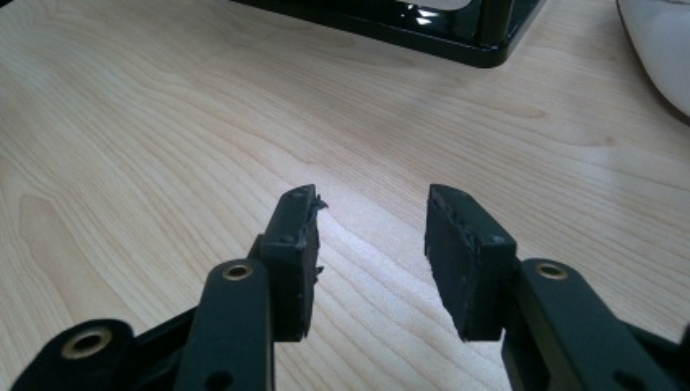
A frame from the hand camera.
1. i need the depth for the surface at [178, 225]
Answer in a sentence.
Measured from the camera, the surface at [178, 225] is 19.3 centimeters away.
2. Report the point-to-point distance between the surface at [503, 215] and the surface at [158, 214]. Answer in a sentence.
The distance of the surface at [503, 215] from the surface at [158, 214] is about 18.3 centimeters.
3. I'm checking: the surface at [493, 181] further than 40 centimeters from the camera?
No.
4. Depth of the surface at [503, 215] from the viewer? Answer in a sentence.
The surface at [503, 215] sits 16.1 centimeters from the camera.
